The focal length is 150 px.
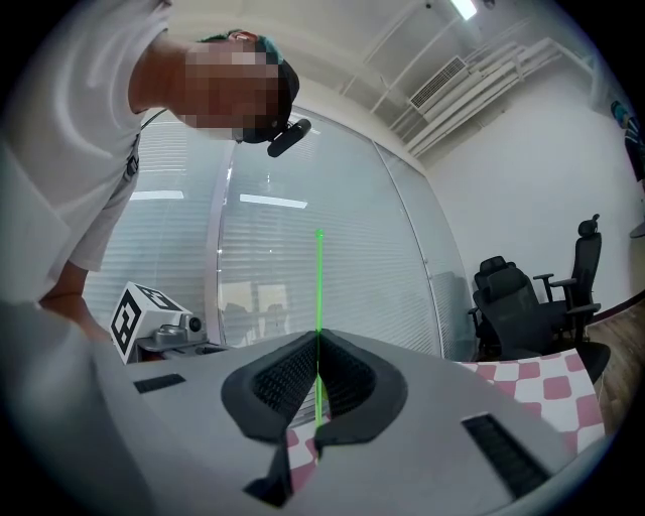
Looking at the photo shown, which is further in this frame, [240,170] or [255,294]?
[240,170]

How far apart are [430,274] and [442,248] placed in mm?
469

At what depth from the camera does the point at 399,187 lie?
1056 millimetres

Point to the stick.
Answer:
(319, 292)

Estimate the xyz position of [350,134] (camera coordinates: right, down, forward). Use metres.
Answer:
(0.216, -0.959, 1.024)

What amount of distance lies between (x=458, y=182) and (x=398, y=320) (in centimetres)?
209.6

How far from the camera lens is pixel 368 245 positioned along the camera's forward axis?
26.05 inches

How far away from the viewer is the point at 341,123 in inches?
40.22

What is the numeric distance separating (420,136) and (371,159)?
129.0cm

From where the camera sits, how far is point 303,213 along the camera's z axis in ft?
1.813

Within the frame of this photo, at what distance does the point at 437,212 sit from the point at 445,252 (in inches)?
20.71

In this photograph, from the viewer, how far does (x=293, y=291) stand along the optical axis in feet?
1.449

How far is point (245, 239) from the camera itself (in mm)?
424

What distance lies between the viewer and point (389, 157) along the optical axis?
4.021 ft

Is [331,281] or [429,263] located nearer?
[331,281]

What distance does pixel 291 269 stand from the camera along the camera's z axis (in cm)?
46.2

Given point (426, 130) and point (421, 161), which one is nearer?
point (426, 130)

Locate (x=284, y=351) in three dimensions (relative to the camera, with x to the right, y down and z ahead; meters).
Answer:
(-0.022, 0.055, 0.077)
